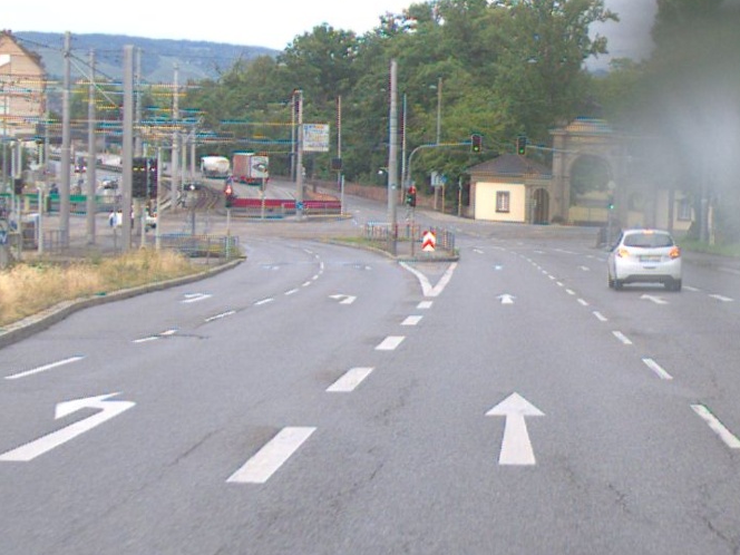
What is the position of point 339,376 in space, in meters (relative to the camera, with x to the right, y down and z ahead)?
(-0.32, 1.01, 19.62)

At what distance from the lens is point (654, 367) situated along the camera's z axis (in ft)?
68.3

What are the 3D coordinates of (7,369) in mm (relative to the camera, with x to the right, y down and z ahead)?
(-4004, 966, 20696)

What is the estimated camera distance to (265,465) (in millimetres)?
12115

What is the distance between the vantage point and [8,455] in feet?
42.8

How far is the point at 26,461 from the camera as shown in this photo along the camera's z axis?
12.5 metres

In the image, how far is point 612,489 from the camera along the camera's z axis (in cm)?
1097

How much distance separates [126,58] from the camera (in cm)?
6098

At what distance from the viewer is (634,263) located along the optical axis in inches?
1707

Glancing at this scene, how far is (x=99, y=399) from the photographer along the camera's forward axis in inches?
673

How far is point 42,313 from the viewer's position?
3110 cm
